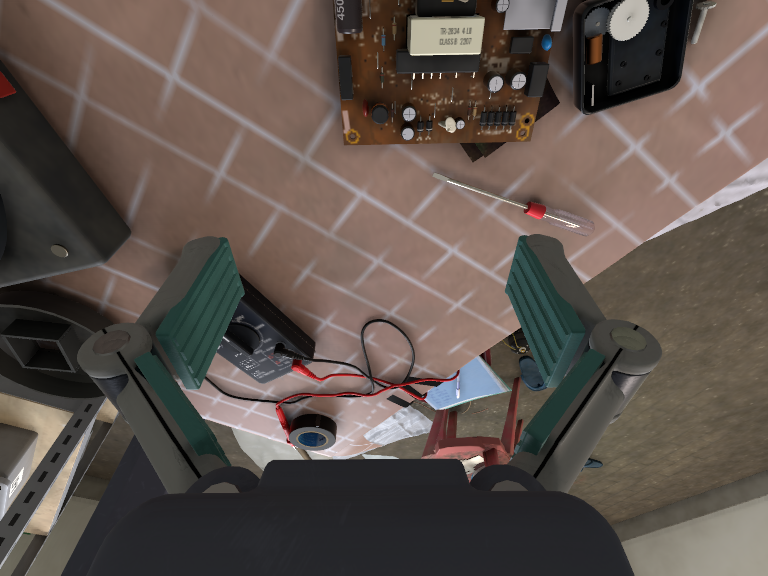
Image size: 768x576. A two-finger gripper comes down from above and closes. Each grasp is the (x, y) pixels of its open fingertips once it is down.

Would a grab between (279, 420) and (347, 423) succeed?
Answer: No

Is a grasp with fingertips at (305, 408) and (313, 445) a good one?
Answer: Yes

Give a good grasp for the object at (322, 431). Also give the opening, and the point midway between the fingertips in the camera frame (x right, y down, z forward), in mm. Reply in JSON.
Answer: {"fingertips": [[295, 412], [344, 434]], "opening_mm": 75, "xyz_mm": [-79, 169, 478]}

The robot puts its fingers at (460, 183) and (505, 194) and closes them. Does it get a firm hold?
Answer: No

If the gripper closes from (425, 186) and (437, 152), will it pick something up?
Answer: No

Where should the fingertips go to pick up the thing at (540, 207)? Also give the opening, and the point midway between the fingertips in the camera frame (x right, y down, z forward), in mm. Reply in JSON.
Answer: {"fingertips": [[478, 205], [496, 175]], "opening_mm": 26, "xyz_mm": [76, -71, 282]}

